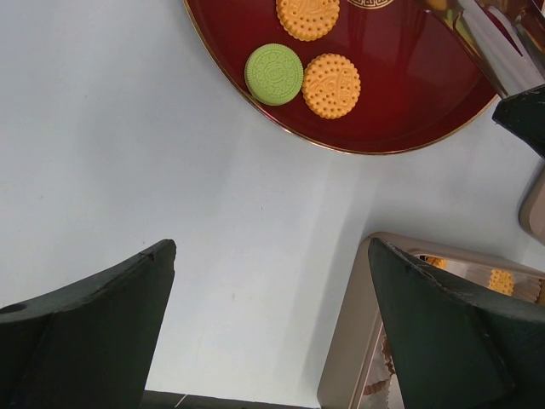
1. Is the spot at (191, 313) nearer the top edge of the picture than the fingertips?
No.
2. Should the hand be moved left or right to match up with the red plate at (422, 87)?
right
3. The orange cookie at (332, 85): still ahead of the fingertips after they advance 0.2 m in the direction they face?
No.
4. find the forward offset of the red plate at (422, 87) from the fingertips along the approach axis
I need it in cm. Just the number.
17.8
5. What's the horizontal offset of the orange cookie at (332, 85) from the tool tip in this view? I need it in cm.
4.7 right
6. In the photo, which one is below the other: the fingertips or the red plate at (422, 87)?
The fingertips.
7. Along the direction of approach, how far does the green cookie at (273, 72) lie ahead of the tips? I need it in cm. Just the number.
15.4
